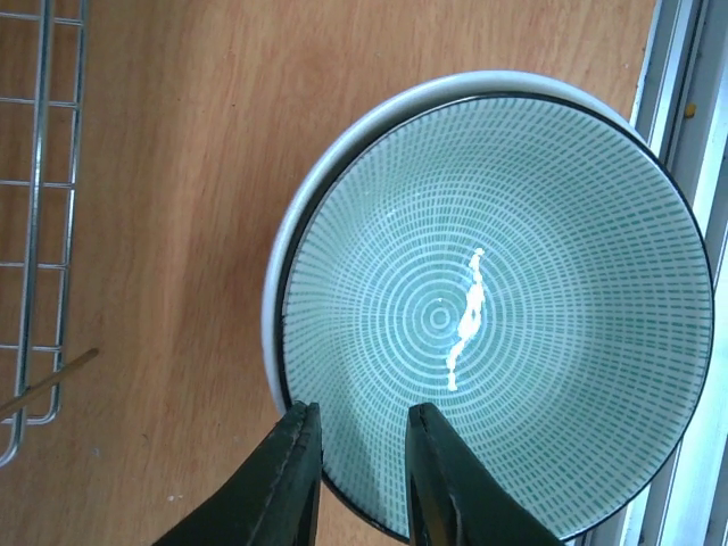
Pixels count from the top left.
**Which is closest to the camera between pixel 460,325 and pixel 644,366?**
Pixel 644,366

**What depth does the camera see pixel 347,59 at?**
19 cm

**Say the depth of pixel 378,209.**
13 cm

**Say the depth of pixel 378,214.**
13 cm

**Tell me the distance between the camera and pixel 472,406.**
15 cm

**How far does the camera sit from pixel 81,238?**
19 cm

**How far does pixel 378,214 sit from pixel 347,59?**
9 cm

